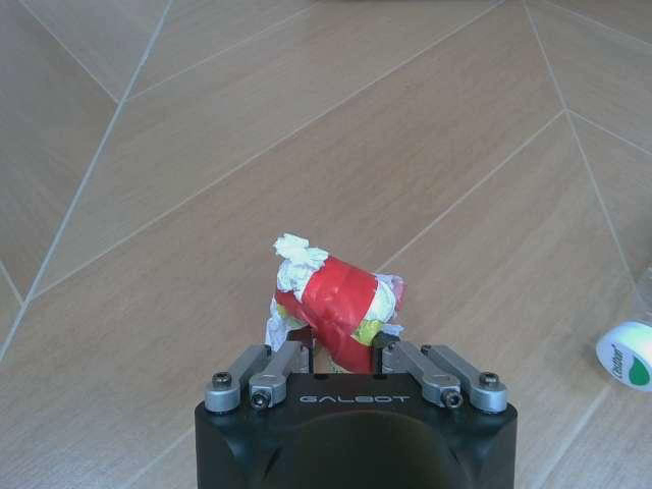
Calculate the distance from point [171, 396] to point [140, 284]. In millimetres, please.
Answer: ~81 millimetres
Calculate the distance from point [301, 204] to point [44, 260]. In millimetres, please.
Answer: ~187 millimetres
Calculate the distance from point [477, 151] to point [130, 406]. In millimetres, please.
Answer: ~306 millimetres
Need depth of point [171, 396] from the camera. In millimetres, please.
Answer: ~228 millimetres
Compute the depth of point [301, 204] in camera coordinates. In millimetres, please.
Answer: ~299 millimetres
Camera-to-point [538, 43] range? In millimetres, please.
Answer: ~393 millimetres
depth from camera for point [130, 406]
In millimetres, please.
Answer: ~225 millimetres
Give the depth of point [477, 151] relative to the camera. In millimetres, please.
Answer: ~321 millimetres
